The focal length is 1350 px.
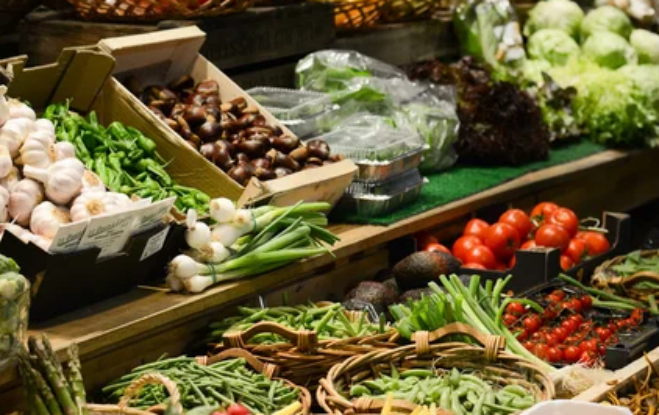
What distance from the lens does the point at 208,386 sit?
370 cm

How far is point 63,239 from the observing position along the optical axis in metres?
3.67

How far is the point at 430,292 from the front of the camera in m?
4.73

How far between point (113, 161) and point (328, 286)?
3.07ft

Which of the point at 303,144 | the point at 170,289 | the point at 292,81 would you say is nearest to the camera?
the point at 170,289

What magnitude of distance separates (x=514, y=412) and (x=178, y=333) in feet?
3.51

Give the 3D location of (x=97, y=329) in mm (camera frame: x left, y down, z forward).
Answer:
(643, 340, 3772)

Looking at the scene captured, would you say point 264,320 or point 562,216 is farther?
point 562,216

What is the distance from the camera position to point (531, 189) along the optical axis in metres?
5.97

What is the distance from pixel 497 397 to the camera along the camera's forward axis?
3.79m

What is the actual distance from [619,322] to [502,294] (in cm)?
47

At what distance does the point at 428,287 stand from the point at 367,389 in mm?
1076

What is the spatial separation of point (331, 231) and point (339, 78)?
97cm

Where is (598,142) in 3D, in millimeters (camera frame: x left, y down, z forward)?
(-1379, -332, 6897)

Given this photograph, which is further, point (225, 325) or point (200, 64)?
point (200, 64)

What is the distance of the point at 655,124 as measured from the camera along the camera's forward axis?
22.8 ft

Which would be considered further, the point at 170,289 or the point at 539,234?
the point at 539,234

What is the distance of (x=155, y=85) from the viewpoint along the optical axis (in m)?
5.06

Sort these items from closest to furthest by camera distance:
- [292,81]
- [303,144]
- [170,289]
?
[170,289] < [303,144] < [292,81]

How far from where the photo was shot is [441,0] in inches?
279

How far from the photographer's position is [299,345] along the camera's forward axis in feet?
12.9

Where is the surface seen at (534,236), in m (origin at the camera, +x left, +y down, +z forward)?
(-0.84, 0.12, 5.49)

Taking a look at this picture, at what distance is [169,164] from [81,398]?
1.43 m
